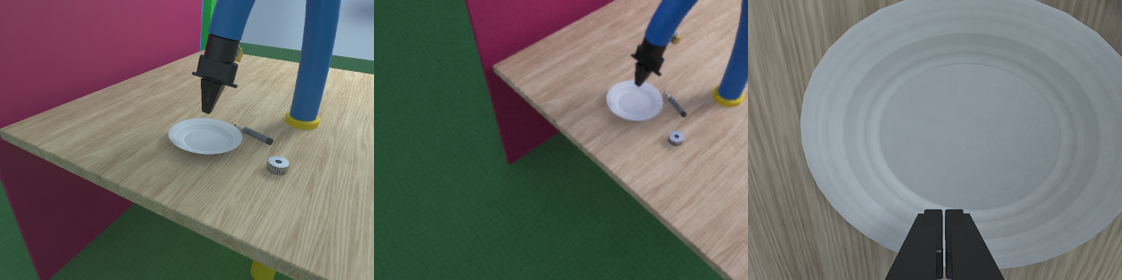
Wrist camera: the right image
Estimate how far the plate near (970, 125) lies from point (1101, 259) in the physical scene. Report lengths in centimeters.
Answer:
around 14.0 centimeters
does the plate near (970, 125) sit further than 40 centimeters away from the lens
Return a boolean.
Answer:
false
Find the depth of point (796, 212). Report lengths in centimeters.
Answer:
around 26.4 centimeters
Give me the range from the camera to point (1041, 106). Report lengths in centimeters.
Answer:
around 18.7 centimeters
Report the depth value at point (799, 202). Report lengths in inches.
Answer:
around 10.1 inches
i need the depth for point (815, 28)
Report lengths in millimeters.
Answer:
around 182 millimeters
